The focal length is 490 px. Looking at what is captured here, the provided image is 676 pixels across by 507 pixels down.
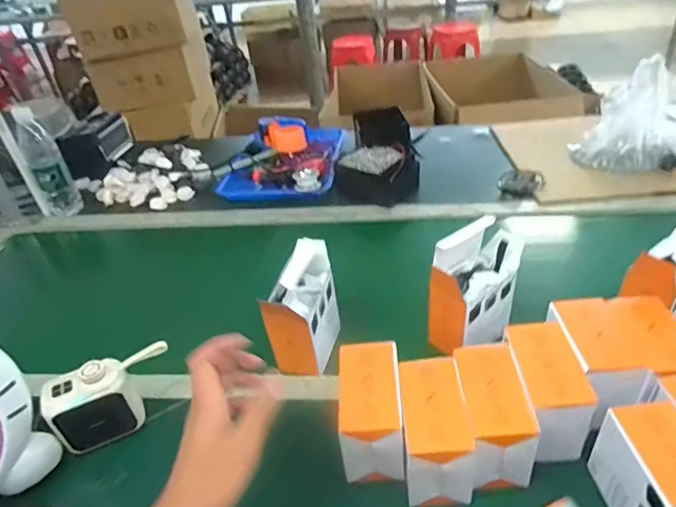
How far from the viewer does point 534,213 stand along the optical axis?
3.149ft

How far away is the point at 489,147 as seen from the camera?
118.7 cm

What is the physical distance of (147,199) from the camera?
3.814 feet

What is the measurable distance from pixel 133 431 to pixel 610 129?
1.063 meters

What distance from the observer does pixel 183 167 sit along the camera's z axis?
1245 mm

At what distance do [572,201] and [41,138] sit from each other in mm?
1109

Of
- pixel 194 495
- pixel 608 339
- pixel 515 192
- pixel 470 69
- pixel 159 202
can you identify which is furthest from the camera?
pixel 470 69

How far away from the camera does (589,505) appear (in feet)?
1.543

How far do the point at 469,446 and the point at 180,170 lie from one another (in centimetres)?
98.6

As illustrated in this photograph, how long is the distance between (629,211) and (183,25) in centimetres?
152.3

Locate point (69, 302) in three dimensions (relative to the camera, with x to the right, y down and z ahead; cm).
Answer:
(-68.5, 12.6, 128.0)

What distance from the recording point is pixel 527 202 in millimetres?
980

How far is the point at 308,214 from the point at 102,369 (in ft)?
1.830

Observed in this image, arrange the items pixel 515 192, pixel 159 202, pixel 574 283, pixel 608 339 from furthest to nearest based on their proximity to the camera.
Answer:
pixel 159 202, pixel 515 192, pixel 574 283, pixel 608 339

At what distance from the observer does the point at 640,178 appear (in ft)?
3.229

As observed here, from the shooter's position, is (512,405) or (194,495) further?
(512,405)

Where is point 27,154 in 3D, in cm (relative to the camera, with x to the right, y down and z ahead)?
(-66.1, -20.9, 108.4)

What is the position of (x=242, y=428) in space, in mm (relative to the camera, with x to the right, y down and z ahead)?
(-74, 137, 383)

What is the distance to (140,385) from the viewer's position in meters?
0.663

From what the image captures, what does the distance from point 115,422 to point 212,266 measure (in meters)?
0.744

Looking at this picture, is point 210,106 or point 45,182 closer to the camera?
point 45,182

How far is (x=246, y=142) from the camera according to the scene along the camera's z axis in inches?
51.01

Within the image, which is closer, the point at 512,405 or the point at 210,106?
the point at 512,405
